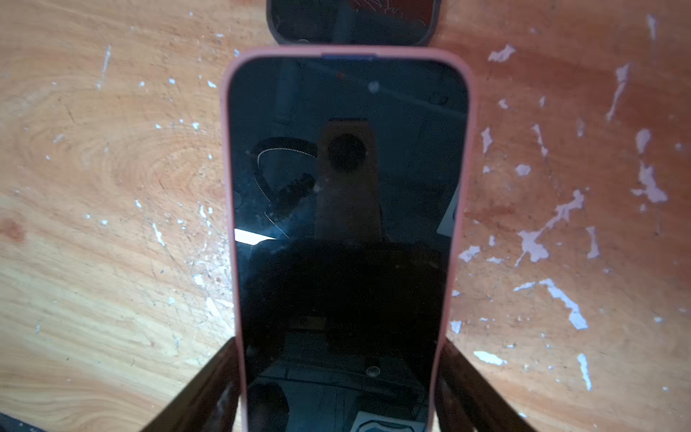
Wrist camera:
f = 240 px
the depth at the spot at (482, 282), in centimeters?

approximately 12.2 cm

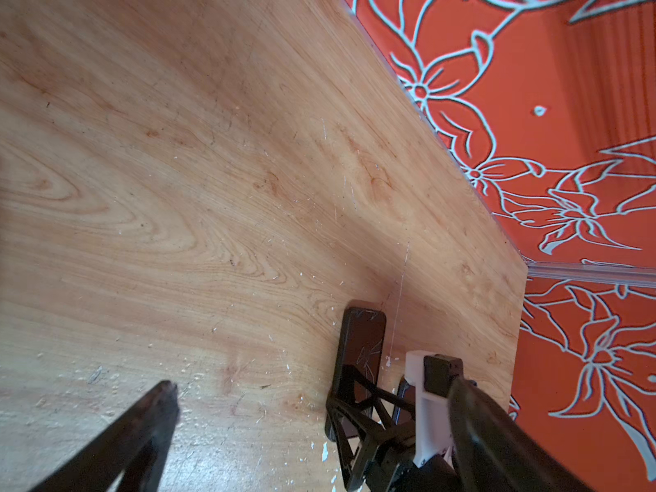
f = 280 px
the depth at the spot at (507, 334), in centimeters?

approximately 73.4 cm

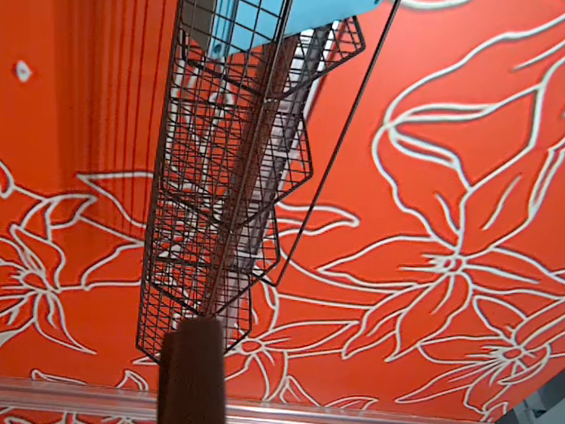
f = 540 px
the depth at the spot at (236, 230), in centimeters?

approximately 59.5 cm

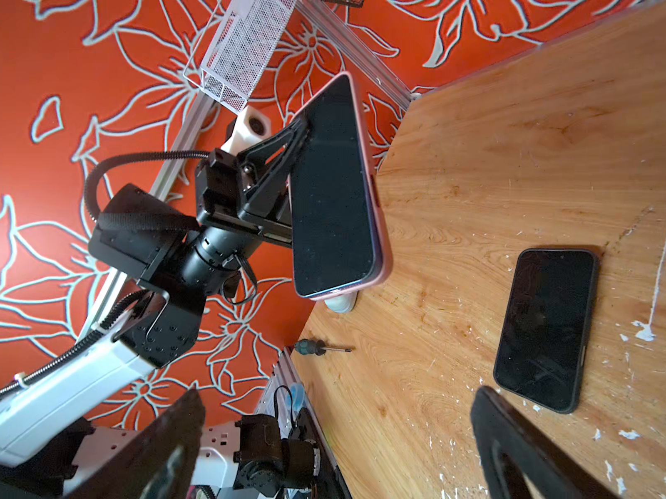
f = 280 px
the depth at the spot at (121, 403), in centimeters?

approximately 66.7 cm

